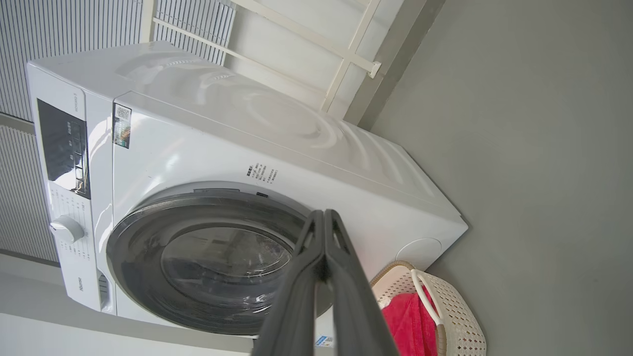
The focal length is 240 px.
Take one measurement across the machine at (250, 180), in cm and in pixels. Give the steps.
Real size ≈ 92.7 cm
Edges: (49, 211), (411, 157)
Size in the image = √((411 - 49)² + (211 - 157)²) = 366 px
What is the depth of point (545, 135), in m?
0.45
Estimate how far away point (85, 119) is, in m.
0.35
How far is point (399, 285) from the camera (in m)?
0.58
